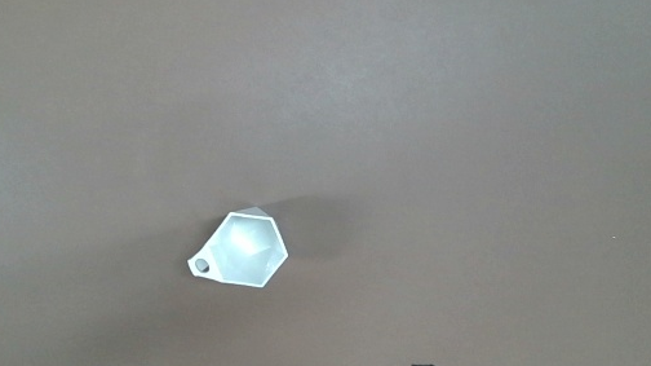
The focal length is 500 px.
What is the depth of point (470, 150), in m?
0.620
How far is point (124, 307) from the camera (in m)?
0.642
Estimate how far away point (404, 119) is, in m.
0.615
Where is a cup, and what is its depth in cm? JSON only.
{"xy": [247, 248], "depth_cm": 61.0}
